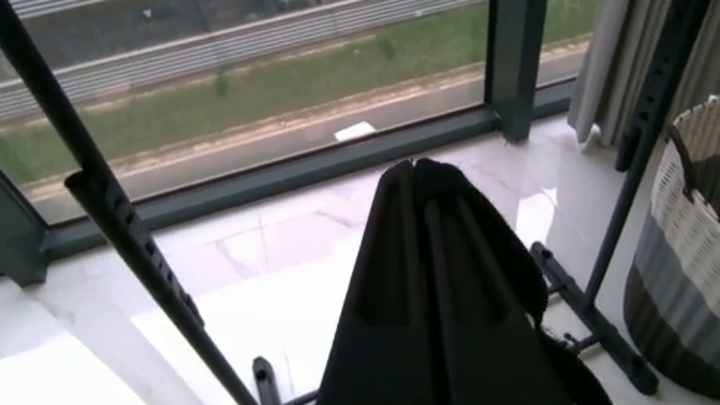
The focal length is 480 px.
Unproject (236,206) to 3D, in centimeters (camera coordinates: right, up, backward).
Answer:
(-38.2, -1.1, -149.9)

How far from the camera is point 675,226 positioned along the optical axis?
76.6 centimetres

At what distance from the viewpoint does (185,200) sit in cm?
147.0

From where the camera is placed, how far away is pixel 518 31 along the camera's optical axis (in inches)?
51.25

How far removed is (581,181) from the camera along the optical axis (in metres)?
1.47

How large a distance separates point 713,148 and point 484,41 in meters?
0.74

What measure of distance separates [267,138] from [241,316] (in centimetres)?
53.4

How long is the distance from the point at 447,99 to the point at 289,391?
100.8cm

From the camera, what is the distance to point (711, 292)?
72.2 cm

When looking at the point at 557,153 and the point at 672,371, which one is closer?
the point at 672,371

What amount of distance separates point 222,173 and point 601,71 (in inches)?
45.19

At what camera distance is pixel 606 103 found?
1414 mm

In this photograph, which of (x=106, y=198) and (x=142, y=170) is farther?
(x=142, y=170)

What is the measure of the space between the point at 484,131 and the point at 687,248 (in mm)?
945

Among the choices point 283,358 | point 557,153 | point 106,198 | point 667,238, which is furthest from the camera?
point 557,153

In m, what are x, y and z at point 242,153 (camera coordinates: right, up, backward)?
(-0.357, 0.150, -1.468)

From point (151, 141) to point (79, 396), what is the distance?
0.67 meters

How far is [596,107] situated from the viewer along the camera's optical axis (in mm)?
1407

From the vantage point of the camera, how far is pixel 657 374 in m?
0.96

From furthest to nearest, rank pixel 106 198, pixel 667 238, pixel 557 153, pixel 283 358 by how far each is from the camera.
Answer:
pixel 557 153 → pixel 283 358 → pixel 667 238 → pixel 106 198

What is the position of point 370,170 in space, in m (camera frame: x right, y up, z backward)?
(0.033, 0.102, -1.550)

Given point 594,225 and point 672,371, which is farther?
point 594,225

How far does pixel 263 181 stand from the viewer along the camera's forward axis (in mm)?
1477
